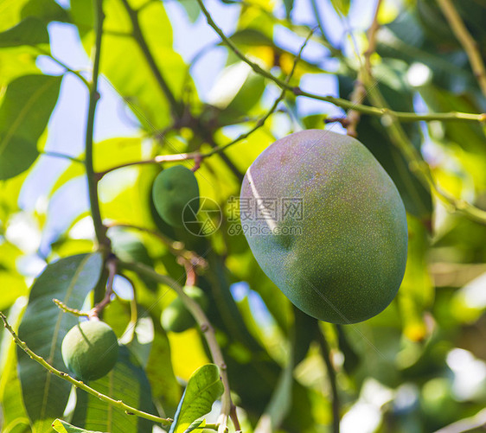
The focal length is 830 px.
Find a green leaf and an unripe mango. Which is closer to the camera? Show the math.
Green leaf: pixel (52, 333), depth ≈ 50.8 cm
Unripe mango: pixel (325, 225), depth ≈ 45.2 cm
Comparison: 45.2 < 50.8
Closer to the camera: unripe mango
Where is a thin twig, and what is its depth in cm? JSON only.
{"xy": [271, 107], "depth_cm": 51.0}
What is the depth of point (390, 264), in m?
0.466
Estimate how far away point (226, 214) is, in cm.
69.9
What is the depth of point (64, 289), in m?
0.530
